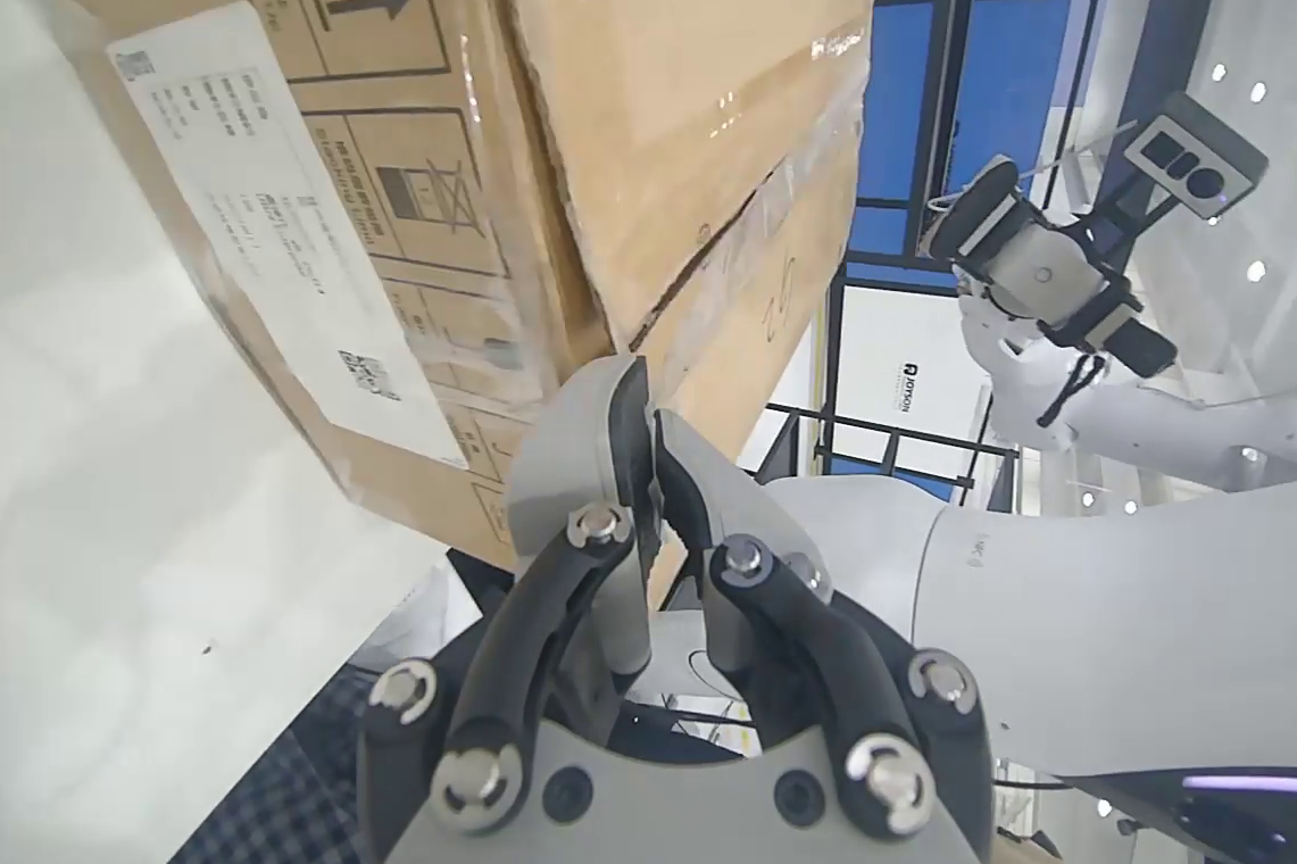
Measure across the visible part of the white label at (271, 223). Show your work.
Actual size ≈ 12.8 cm
Edge pixels: (177, 21), (370, 437)
Apparent size = √((370 - 177)² + (437 - 21)²) = 459 px
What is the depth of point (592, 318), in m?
0.13
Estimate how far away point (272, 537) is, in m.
0.23
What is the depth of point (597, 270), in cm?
11.3
